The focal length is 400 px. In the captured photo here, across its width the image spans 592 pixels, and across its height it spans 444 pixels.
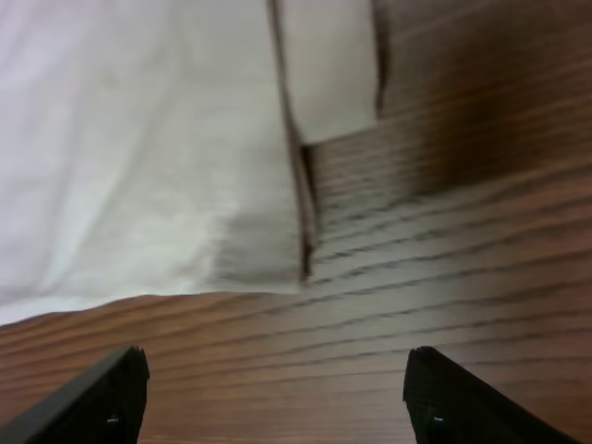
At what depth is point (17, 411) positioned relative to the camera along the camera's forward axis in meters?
0.25

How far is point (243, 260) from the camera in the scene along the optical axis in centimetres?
13.1

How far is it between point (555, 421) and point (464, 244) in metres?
0.08

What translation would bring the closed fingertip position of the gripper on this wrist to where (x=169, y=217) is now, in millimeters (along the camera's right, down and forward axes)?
(-35, -36, 31)

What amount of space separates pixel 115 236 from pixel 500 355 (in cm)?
14.1

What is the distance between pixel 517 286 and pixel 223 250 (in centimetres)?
9.5

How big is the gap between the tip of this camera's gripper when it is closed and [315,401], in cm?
9.7

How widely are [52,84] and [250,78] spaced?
0.215 ft

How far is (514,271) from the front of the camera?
130 millimetres

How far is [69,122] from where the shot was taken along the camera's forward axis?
0.12 metres

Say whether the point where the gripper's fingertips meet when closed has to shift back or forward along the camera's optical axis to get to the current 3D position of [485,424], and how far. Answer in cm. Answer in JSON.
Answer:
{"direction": "back", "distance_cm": 3.1}

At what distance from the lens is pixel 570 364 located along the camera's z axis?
0.14m

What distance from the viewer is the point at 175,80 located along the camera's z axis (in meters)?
0.11

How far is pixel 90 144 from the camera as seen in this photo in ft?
0.41

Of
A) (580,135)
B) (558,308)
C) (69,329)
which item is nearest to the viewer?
(580,135)

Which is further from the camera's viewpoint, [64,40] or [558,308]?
[558,308]

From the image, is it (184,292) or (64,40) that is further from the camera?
(184,292)

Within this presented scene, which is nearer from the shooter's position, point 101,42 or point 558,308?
point 101,42

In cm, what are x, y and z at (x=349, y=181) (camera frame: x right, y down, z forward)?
(1.7, -1.3, 12.8)

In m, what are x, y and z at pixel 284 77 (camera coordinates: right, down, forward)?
(-0.003, -0.038, 0.105)

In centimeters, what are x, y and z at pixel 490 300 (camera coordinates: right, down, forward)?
(6.4, 2.6, 13.6)

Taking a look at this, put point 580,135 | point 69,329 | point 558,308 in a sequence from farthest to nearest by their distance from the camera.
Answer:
point 69,329, point 558,308, point 580,135

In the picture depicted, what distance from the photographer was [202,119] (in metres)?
0.11

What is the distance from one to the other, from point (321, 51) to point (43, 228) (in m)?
0.12

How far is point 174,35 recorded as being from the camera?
104 millimetres

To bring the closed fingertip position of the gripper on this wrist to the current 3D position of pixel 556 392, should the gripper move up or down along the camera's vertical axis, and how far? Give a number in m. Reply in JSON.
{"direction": "down", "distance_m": 0.027}

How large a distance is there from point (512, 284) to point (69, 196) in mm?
150
